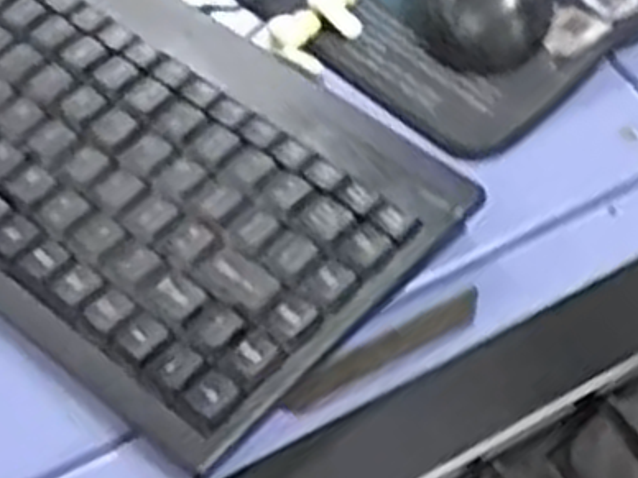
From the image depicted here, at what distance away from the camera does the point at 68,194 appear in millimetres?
481

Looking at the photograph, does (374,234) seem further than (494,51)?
No

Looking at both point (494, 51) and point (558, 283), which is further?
point (494, 51)

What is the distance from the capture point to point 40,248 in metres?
0.47

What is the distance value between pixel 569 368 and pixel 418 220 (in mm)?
75

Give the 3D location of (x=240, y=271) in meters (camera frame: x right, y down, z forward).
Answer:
(-0.027, 0.011, 0.452)

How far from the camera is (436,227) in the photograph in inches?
18.14

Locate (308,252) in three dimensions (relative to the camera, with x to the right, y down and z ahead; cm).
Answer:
(-0.4, 0.5, 45.6)

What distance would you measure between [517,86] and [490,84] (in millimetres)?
12

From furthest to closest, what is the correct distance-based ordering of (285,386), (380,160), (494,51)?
1. (494,51)
2. (380,160)
3. (285,386)

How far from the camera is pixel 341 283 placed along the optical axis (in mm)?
447

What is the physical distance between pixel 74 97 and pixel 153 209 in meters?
0.07

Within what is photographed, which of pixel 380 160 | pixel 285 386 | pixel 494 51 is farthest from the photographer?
pixel 494 51

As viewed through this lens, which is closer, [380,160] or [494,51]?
[380,160]

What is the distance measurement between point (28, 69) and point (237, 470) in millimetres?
192

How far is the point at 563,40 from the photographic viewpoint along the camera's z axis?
54.9 cm

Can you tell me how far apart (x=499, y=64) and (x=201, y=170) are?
0.477 ft

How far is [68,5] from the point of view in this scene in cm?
54.3

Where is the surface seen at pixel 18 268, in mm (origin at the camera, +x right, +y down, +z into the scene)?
(-106, 10, 468)

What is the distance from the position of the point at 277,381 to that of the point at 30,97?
6.46 inches

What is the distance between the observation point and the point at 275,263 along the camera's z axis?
1.488 feet

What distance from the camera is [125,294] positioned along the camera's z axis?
453 millimetres

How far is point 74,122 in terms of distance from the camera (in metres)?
0.50
